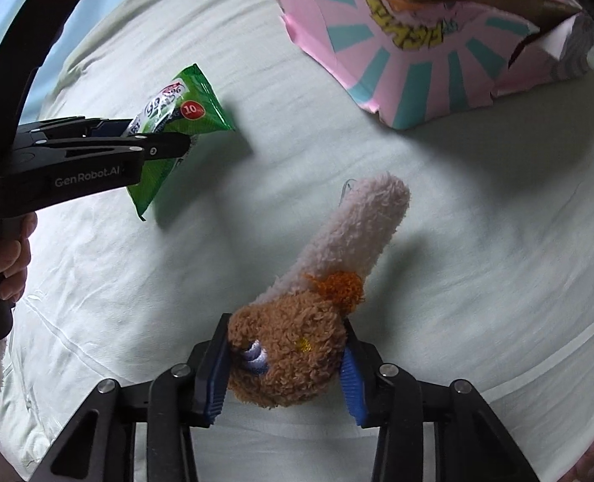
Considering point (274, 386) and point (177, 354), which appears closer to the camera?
point (274, 386)

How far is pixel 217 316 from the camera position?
154mm

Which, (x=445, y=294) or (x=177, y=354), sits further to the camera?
(x=177, y=354)

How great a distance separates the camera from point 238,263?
15.5cm

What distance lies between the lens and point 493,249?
0.114 metres

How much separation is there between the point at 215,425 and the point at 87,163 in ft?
0.599

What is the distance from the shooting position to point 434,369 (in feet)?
0.379

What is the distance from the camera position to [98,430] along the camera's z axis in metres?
0.036

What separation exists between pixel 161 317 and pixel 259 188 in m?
0.118

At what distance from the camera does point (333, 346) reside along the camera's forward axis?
0.084 meters

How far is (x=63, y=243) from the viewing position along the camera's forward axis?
222mm

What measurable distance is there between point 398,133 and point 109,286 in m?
0.259

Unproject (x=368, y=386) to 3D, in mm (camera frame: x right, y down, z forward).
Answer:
(22, 43, 66)

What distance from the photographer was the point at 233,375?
8.9 cm

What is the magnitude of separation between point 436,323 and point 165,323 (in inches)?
7.04

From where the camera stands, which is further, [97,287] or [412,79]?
[97,287]

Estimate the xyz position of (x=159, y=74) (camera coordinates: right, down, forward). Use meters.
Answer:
(-0.141, -0.181, 0.203)

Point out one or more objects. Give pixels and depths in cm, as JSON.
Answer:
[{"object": "plush toy", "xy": [294, 347], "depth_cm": 8.2}]
